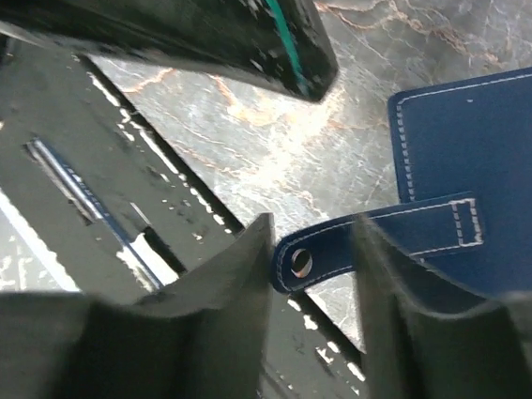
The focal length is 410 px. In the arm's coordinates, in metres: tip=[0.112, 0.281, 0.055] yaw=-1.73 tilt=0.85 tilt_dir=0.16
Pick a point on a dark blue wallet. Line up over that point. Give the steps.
Dark blue wallet: at (496, 218)
Going straight down, the gripper lands at: (312, 220)
Error right in the image ≈ 0.064 m
Error up in the image ≈ -0.001 m
Image right, in the arm's axes = (cos(yaw), sin(yaw)) = (cos(-1.73), sin(-1.73)) = (-0.159, -0.987)
Image up, in the arm's axes = (-sin(yaw), cos(yaw)) = (0.987, -0.159)
Move = error right × image right + error up × image up = 0.064 × (-0.159, -0.987) + (-0.001) × (0.987, -0.159) = (-0.011, -0.063) m
New position = tip + move = (0.112, 0.281) + (-0.011, -0.063) = (0.101, 0.218) m
Length of the move = √((-0.011)² + (-0.063)²) = 0.064 m
Lined up to begin with (within 0.02 m)? 0.064 ≥ 0.02, so no
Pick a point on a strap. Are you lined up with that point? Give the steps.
Strap: at (433, 225)
Going straight down, the gripper lands at: (312, 220)
Error right in the image ≈ 0.042 m
Error up in the image ≈ -0.002 m
Image right, in the arm's axes = (cos(yaw), sin(yaw)) = (cos(-1.73), sin(-1.73)) = (-0.159, -0.987)
Image up, in the arm's axes = (-sin(yaw), cos(yaw)) = (0.987, -0.159)
Move = error right × image right + error up × image up = 0.042 × (-0.159, -0.987) + (-0.002) × (0.987, -0.159) = (-0.009, -0.041) m
New position = tip + move = (0.112, 0.281) + (-0.009, -0.041) = (0.103, 0.240) m
Length of the move = √((-0.009)² + (-0.041)²) = 0.042 m
Lined up (within 0.02 m)? 0.042 ≥ 0.02, so no
